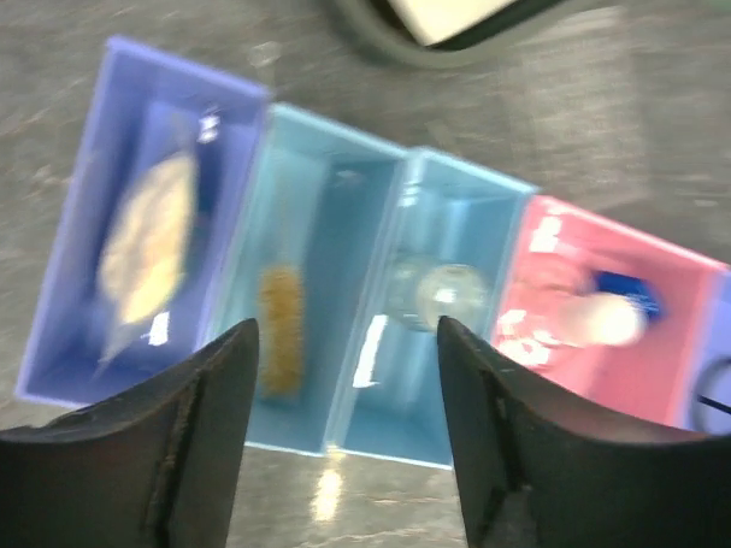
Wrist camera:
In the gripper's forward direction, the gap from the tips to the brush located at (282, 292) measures 7.9 cm.
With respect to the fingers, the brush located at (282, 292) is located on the left.
